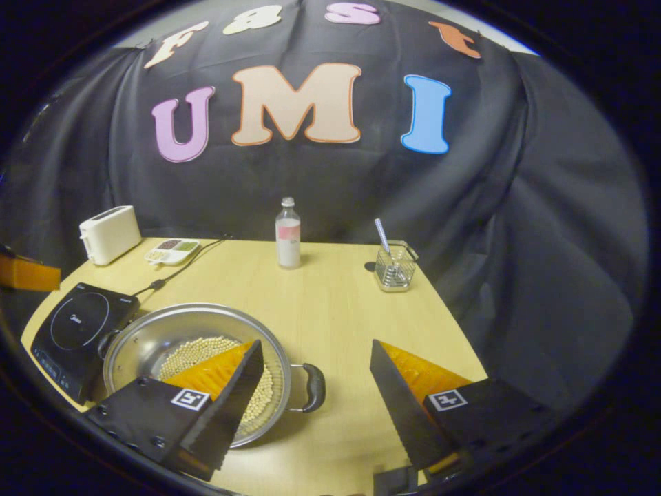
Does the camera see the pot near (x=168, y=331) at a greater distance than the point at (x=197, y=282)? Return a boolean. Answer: false
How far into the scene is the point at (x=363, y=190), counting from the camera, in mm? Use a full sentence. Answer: The distance from the camera to the point at (x=363, y=190) is 657mm.
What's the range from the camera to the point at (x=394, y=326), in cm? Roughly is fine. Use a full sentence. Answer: From the lens, the point at (x=394, y=326) is about 39cm away.
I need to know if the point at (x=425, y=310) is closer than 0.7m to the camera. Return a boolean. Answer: true
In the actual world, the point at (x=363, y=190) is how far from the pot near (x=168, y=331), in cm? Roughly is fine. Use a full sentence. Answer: The distance separating the point at (x=363, y=190) and the pot near (x=168, y=331) is roughly 64cm.
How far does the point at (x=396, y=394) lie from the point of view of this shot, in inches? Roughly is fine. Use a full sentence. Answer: The point at (x=396, y=394) lies at roughly 3in from the camera.
